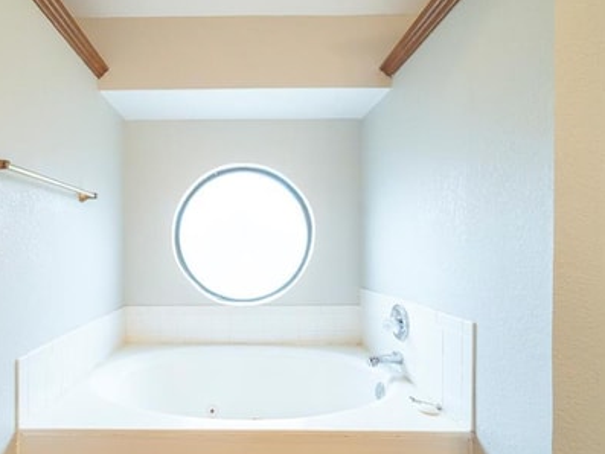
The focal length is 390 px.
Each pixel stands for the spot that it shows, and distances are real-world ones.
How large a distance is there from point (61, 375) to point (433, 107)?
1758mm

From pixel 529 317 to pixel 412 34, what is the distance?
1.16m

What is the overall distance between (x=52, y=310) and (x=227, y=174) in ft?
4.52

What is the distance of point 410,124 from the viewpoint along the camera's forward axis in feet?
5.93

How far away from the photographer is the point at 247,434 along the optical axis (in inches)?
48.5

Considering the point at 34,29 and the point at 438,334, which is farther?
the point at 438,334

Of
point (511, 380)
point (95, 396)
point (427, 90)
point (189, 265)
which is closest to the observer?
point (511, 380)

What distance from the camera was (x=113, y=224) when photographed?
2.07 m

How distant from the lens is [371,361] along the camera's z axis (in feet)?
6.16

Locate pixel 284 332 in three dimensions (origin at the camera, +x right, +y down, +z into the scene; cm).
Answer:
(-13, 65, 238)

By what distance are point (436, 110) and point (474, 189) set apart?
0.40 meters

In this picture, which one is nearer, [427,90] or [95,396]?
[95,396]

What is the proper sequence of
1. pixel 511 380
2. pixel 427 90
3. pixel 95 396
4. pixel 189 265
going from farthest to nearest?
pixel 189 265
pixel 427 90
pixel 95 396
pixel 511 380

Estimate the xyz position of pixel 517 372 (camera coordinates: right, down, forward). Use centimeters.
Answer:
(55, 39, 114)

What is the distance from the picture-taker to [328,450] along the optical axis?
127 centimetres

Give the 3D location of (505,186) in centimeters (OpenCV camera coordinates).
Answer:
(53, -11, 120)

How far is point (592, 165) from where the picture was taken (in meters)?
1.07

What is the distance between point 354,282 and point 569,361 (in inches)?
58.8

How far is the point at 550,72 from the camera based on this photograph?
42.1 inches

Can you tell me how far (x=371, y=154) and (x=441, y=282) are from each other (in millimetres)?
1022

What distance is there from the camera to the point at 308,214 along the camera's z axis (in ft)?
8.19

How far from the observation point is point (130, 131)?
2.29m

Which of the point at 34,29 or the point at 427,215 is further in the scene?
the point at 427,215
